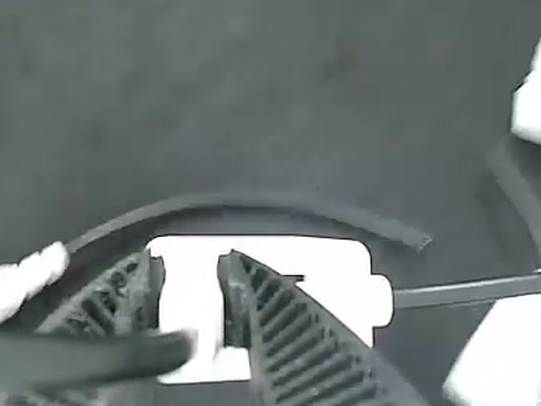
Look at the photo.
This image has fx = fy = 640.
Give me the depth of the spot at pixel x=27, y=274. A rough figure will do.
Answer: 0.20 metres
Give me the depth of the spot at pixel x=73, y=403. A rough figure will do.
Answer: 0.09 metres
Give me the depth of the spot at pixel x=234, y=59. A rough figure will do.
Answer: 0.25 metres
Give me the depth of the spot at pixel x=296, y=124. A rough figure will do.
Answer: 0.24 metres
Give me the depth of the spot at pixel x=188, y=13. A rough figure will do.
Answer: 0.25 metres
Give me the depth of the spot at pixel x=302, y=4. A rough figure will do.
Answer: 0.26 metres
